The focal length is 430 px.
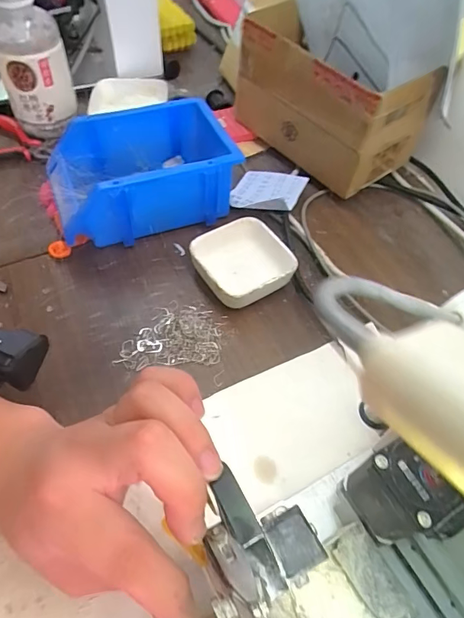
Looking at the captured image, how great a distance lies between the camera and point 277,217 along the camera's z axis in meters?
0.473

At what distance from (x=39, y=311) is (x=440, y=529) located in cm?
34.9

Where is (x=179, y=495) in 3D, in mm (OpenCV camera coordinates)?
(-21, 74, 170)

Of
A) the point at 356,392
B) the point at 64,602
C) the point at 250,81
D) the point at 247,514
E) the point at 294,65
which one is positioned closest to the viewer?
the point at 247,514

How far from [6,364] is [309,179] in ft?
1.216

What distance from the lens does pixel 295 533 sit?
0.616 ft

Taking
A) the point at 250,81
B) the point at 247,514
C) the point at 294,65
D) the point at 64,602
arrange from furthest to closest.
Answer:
the point at 250,81, the point at 294,65, the point at 64,602, the point at 247,514

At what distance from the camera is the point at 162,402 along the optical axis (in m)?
0.190

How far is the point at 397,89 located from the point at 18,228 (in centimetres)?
40.1

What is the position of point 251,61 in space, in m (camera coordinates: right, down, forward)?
(0.022, -0.284, 0.492)

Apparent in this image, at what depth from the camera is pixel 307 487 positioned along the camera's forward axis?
0.985ft

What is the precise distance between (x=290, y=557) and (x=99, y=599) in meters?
0.163

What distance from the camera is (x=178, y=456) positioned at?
0.569 ft

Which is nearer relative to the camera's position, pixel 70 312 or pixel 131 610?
pixel 131 610

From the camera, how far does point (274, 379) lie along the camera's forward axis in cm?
36.4

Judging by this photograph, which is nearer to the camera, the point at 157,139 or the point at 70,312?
the point at 70,312

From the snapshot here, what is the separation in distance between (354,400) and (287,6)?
1.500 ft

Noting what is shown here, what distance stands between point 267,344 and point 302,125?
0.257 m

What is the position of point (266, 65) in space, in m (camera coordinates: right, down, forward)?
(0.039, -0.274, 0.484)

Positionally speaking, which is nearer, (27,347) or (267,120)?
(27,347)

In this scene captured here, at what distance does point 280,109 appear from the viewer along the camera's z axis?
493 mm

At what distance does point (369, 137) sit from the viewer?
0.429 metres

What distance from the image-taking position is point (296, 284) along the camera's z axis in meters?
0.431
